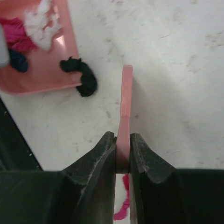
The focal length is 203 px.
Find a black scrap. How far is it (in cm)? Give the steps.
Position in the image: (83, 80)
Edge pixels: (68, 58), (93, 93)
Span in pixels = √((93 − 68)² + (93 − 58)²) = 43 px
Physical span ≈ 6.5 cm
Depth = focal length × physical span ÷ span in pixels = 203 × 6.5 ÷ 43 = 30.7 cm
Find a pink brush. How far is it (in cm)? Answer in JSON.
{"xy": [127, 105], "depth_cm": 18.6}
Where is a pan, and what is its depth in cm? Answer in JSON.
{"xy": [42, 61], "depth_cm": 32.8}
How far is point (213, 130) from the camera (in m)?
0.293
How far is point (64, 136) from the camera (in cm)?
34.1
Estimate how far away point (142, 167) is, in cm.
8.0
